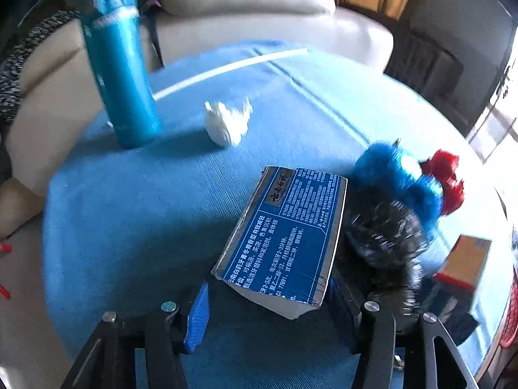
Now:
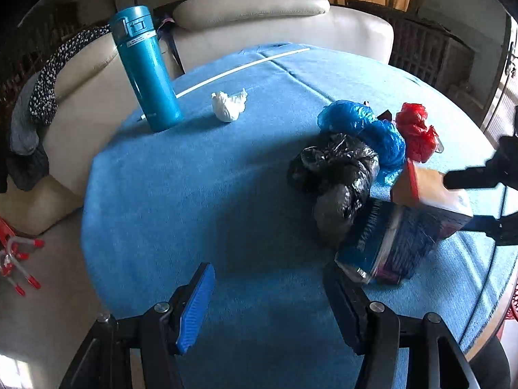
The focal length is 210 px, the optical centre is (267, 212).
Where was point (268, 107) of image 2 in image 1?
[275, 127]
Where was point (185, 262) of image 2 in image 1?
hidden
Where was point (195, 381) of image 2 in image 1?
out of view
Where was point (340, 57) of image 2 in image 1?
[342, 64]
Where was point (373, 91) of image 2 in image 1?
[385, 112]
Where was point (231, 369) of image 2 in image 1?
out of view
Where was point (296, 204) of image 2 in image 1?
hidden
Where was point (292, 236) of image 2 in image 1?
hidden
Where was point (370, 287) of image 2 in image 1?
hidden
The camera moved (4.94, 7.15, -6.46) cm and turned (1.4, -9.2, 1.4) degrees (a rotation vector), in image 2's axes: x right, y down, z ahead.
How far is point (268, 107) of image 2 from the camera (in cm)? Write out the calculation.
In image 1: (275, 127)
Lens distortion: too large to triangulate
Depth ≈ 33.7 cm
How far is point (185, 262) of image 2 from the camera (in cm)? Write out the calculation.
In image 1: hidden, so can't triangulate
Depth ≈ 19.7 cm
